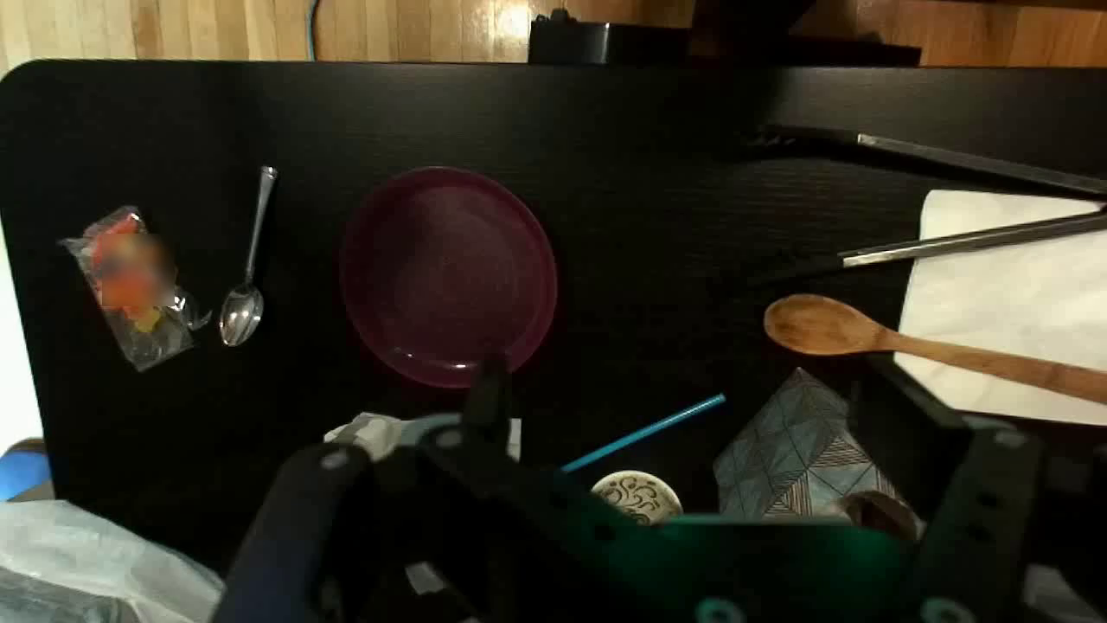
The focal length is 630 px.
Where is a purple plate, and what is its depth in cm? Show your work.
Position in the image: (447, 271)
Opposite edges: (347, 310), (548, 240)
Span in the image = sqrt((548 - 347)^2 + (310 - 240)^2) = 213 px
Real span ≈ 18.6 cm
Distance = focal length * real span / span in the image = 630 * 18.6 / 213 = 55.0 cm
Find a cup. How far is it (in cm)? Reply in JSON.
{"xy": [636, 491], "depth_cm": 56.0}
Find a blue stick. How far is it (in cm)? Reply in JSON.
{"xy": [713, 401], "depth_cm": 53.1}
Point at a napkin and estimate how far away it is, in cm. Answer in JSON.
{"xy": [1013, 299], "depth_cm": 46.6}
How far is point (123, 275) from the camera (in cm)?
58.5
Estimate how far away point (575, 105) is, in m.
0.493
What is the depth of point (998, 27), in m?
1.088
